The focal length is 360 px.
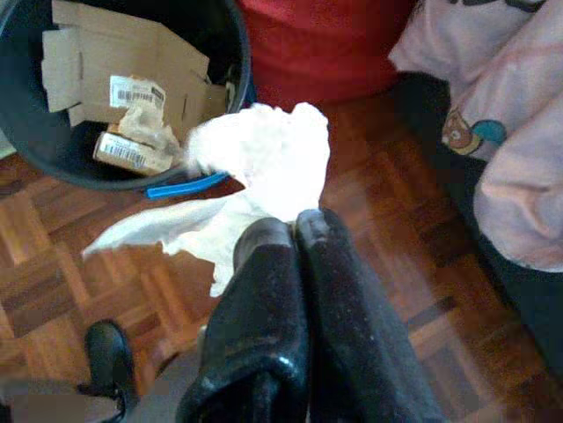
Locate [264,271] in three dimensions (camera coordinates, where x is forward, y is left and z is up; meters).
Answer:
(0.063, 0.003, -0.011)

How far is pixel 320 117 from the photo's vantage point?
0.390 ft

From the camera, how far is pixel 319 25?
430 mm

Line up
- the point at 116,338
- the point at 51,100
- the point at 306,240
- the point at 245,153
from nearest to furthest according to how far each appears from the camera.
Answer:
the point at 306,240
the point at 245,153
the point at 51,100
the point at 116,338

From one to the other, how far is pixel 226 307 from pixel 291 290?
0.012m

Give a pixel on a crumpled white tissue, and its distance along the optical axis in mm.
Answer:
(256, 167), 112 mm

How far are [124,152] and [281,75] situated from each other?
0.837 feet

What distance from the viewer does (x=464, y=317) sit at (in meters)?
0.656

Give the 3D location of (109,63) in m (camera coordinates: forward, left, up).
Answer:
(0.497, 0.238, 0.201)

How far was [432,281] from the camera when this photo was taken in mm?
662

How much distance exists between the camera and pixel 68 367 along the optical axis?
637 millimetres

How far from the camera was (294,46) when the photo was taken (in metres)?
0.464

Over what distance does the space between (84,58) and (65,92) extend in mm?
55

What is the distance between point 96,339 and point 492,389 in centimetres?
71.4

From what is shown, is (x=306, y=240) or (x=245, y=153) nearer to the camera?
(x=306, y=240)

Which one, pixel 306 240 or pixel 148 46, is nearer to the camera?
pixel 306 240

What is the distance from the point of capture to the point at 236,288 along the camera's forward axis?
63 millimetres

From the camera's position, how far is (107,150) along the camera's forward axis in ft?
1.670
